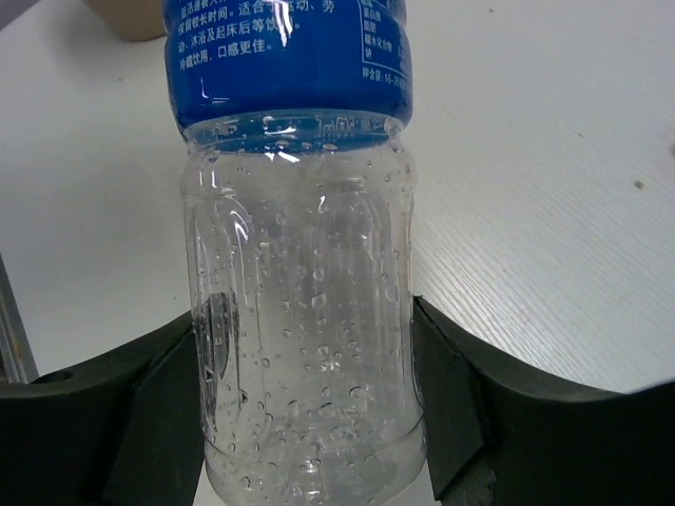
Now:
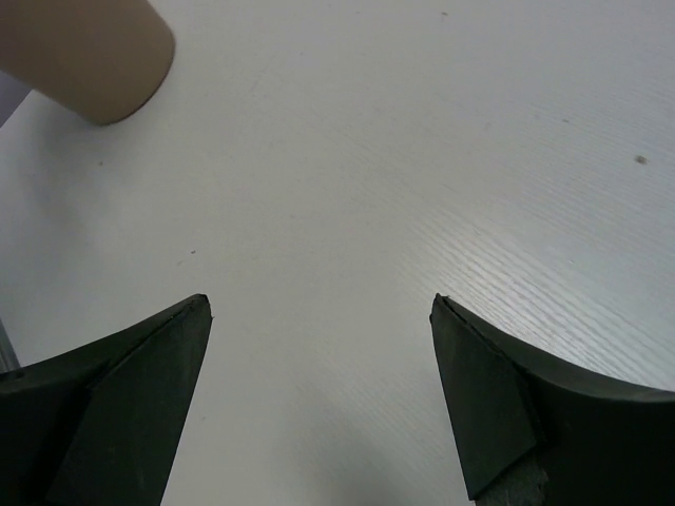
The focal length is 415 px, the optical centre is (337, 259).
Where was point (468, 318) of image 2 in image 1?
on the gripper
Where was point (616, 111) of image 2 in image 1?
[627, 136]
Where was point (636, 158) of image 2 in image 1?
[635, 182]
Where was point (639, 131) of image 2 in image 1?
[643, 159]
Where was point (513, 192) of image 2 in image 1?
[519, 190]
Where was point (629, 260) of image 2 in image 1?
[608, 271]
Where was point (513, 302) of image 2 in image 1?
[498, 287]
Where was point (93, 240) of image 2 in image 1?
[99, 153]
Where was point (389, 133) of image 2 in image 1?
[416, 111]
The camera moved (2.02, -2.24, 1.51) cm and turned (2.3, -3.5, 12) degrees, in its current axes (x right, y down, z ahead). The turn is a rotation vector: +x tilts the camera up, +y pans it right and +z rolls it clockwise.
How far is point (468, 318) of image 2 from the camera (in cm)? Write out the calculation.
In image 1: it moves with the camera, so can't triangulate
Depth ≈ 11.9 cm
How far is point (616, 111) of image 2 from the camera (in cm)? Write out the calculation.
In image 1: (627, 136)
Lens distortion: small
Without the rotation = (627, 136) rotated by (-2.3, 3.5, -12) degrees = (630, 87)
Shift in y = 87 - 111 = -24 px
Pixels from centre = 87 - 259 = -172 px
Depth = (focal length · move down - pixels from centre · move ahead) / shift = (415 · (-2.24) - (-172) · 1.51) / (-24) = (-929.6 - (-259.72)) / (-24) = -669.88 / (-24) = 27.9 cm
